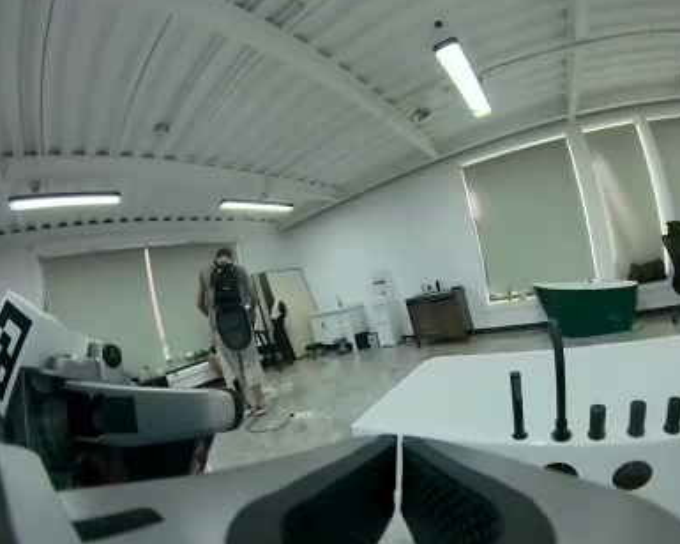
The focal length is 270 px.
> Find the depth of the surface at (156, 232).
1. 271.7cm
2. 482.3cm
2. 482.3cm
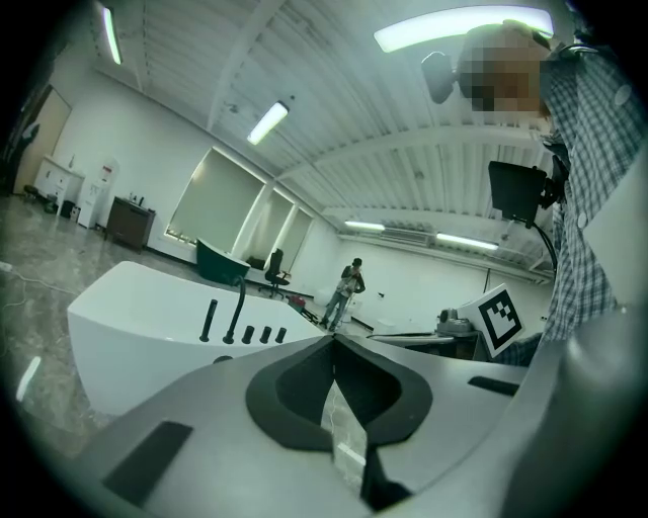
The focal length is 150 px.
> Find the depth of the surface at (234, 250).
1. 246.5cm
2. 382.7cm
2. 382.7cm
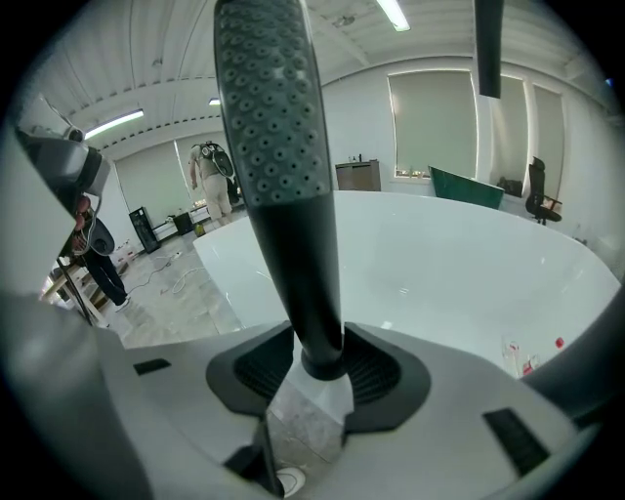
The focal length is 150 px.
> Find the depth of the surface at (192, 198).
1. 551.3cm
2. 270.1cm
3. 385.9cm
3. 385.9cm
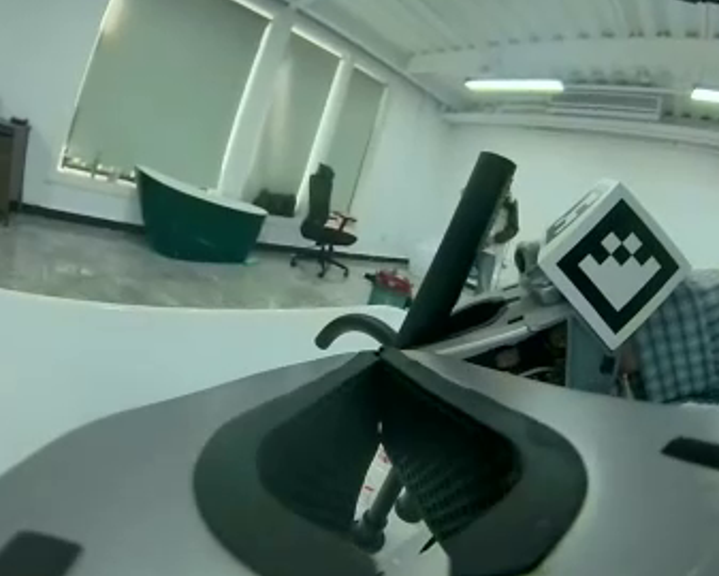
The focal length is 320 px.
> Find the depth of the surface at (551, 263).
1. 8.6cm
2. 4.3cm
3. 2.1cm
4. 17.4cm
4. 17.4cm
